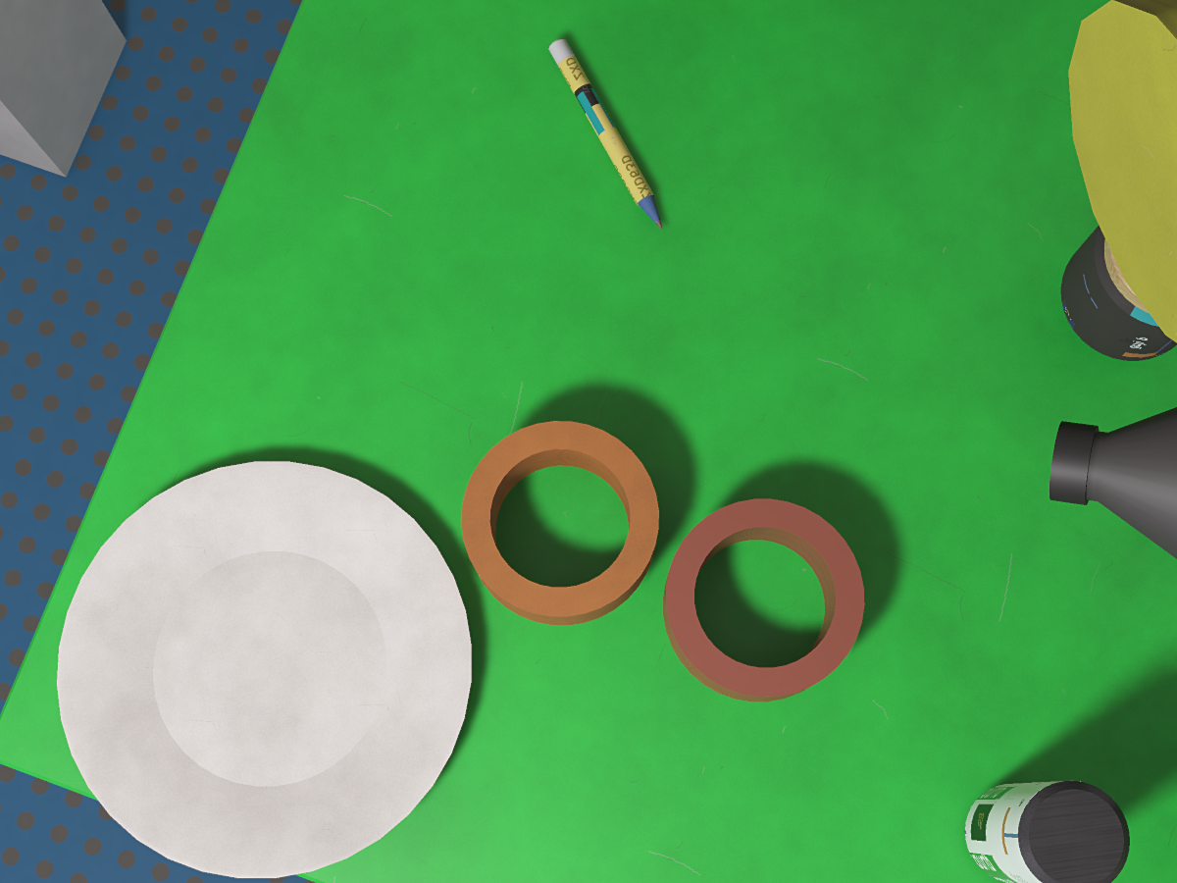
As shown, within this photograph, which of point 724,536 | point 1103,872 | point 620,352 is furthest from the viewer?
point 620,352

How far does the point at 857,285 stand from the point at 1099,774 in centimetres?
30.7

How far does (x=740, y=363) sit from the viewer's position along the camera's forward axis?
1.017 meters

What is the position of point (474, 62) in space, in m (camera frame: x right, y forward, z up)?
(-0.069, 1.056, 0.228)

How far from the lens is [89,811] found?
1.833 m

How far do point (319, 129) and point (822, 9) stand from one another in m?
0.312

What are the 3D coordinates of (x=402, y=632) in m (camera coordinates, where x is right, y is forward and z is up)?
(-0.104, 0.979, -0.106)

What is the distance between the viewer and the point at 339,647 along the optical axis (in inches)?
38.65

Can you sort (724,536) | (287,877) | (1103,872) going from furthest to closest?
1. (287,877)
2. (724,536)
3. (1103,872)

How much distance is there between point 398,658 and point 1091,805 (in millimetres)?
377

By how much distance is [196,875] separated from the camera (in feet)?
5.969

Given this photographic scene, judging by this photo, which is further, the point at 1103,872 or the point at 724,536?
the point at 724,536

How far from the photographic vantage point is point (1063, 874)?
828 mm

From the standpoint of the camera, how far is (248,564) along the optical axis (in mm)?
992

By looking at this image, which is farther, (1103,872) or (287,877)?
(287,877)

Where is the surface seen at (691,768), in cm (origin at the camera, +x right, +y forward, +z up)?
(5.7, 97.1, -18.1)

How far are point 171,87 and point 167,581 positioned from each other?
114.3 cm

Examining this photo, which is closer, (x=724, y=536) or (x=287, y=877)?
(x=724, y=536)

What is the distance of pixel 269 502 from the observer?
98.9 centimetres

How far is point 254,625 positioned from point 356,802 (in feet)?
0.377

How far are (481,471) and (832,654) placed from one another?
213 millimetres

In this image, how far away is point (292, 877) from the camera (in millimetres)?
1818

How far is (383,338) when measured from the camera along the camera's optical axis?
1022 millimetres
